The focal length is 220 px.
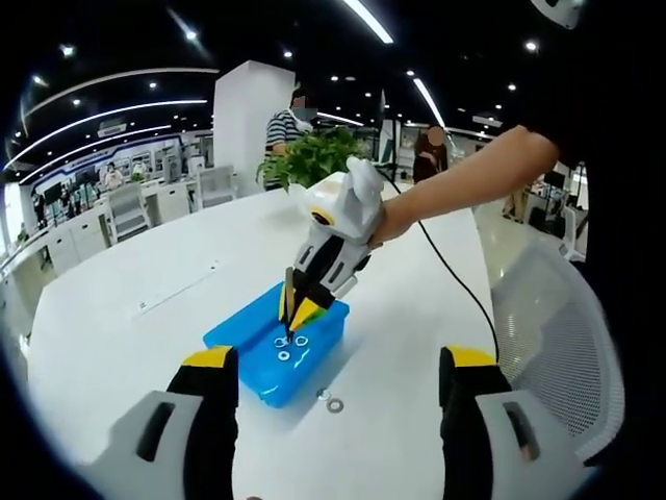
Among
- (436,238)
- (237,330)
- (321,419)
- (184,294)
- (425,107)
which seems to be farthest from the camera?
(425,107)

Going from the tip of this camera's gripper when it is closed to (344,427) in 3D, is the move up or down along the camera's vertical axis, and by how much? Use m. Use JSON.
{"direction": "down", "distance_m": 0.130}

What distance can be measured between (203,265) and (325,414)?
0.448m

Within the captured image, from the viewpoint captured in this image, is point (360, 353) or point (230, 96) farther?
point (230, 96)

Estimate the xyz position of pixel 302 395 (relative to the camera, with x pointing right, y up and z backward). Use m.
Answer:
(-0.042, -0.169, -0.216)

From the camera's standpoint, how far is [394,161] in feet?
6.428

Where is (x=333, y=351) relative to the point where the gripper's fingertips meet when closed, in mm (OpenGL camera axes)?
(-9, -80, -167)

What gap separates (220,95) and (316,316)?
13.634 feet

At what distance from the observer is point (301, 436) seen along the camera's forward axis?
0.545ft

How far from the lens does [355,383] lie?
0.767 ft

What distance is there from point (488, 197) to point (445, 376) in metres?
0.230

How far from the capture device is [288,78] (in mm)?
2905

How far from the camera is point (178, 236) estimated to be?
2.076 feet

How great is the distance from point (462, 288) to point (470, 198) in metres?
0.263

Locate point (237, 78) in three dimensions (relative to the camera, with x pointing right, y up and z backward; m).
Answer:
(-1.578, 2.724, -2.404)

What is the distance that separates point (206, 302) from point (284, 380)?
0.834ft

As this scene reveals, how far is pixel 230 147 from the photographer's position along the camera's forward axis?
2.926 m

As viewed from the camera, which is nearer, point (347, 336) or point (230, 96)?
point (347, 336)

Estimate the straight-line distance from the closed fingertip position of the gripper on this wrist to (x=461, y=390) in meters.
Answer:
0.069

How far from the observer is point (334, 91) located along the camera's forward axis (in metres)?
3.970

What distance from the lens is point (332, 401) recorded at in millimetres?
211

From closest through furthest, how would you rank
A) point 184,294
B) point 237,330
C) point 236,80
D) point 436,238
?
1. point 237,330
2. point 184,294
3. point 436,238
4. point 236,80

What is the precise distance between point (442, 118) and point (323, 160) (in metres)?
5.726

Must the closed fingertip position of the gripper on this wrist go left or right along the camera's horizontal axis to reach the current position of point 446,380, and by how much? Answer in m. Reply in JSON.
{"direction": "right", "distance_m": 0.046}

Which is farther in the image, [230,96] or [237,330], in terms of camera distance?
[230,96]

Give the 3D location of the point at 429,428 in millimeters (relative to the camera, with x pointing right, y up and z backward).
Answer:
(102, -197, -168)

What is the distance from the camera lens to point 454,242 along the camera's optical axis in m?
0.646
